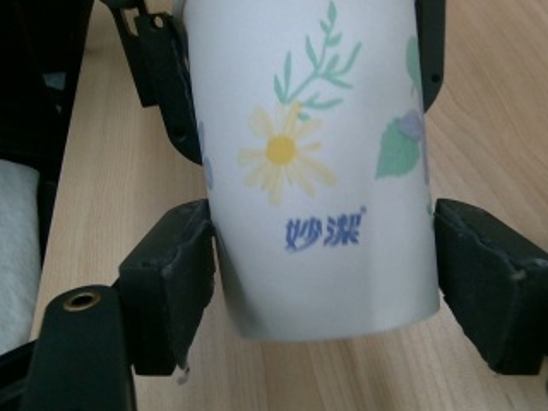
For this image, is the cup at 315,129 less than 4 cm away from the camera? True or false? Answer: False
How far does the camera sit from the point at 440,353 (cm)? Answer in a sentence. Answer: The estimated depth of the point at 440,353 from the camera is 15 cm.
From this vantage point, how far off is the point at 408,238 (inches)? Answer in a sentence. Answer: The distance between the lens and the point at 408,238 is 3 in.
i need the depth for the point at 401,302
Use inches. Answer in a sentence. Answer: The point at 401,302 appears at a camera distance of 3 in.
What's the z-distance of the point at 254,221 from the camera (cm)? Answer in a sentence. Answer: The point at 254,221 sits 7 cm from the camera.
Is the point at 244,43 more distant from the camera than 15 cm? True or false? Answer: False
